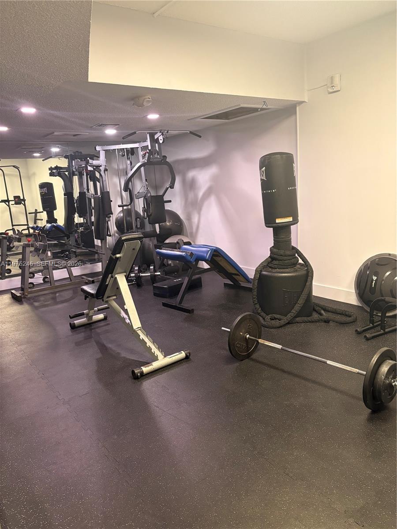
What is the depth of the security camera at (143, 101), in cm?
368.4
